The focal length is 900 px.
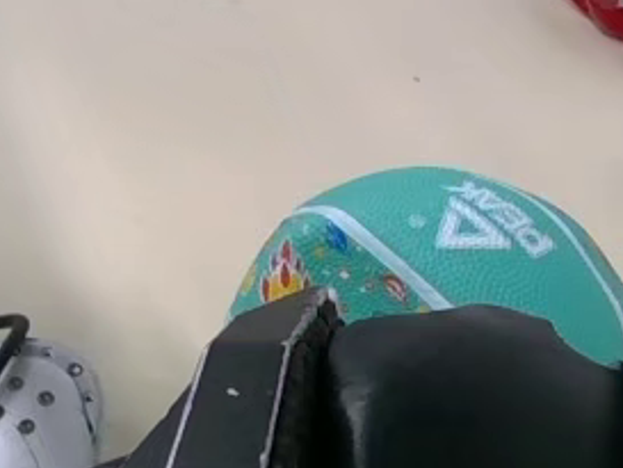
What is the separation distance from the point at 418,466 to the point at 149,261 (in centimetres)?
46.0

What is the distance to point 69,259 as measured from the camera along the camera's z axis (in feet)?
1.71

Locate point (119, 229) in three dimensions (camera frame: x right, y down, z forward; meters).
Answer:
(-0.110, -0.002, 0.539)

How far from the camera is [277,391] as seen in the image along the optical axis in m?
0.07

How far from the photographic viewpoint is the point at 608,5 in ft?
2.32

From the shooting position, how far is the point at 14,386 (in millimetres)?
344

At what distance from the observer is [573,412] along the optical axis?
7.5 centimetres

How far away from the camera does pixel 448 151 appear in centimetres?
61.2

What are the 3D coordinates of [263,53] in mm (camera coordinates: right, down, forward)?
(-34, -137, 694)

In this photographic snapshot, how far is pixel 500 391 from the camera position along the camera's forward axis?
75 millimetres

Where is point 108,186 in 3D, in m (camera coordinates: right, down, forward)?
(-0.123, -0.029, 0.569)

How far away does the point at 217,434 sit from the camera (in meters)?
0.07

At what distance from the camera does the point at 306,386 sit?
0.258ft
